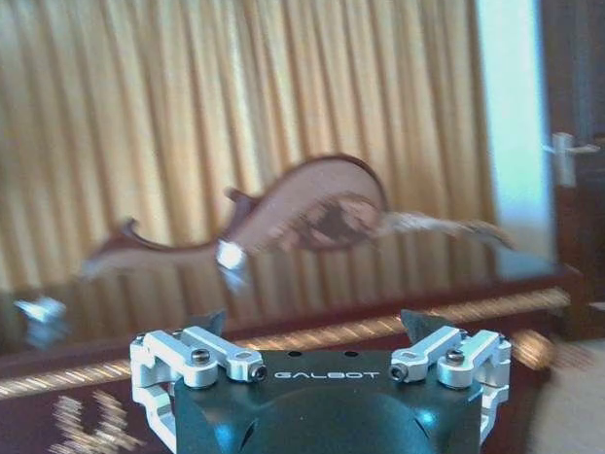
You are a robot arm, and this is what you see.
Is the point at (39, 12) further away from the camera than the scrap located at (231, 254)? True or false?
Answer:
true
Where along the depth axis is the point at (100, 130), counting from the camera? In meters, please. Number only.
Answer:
2.43
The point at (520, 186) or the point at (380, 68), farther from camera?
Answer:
point at (380, 68)
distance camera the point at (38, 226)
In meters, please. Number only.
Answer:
2.43
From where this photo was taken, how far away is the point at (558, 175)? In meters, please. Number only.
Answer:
1.78
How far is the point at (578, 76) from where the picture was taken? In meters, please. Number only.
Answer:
1.72
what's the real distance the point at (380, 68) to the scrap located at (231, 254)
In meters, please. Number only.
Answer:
2.28
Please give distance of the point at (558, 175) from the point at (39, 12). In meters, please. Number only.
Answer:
3.07
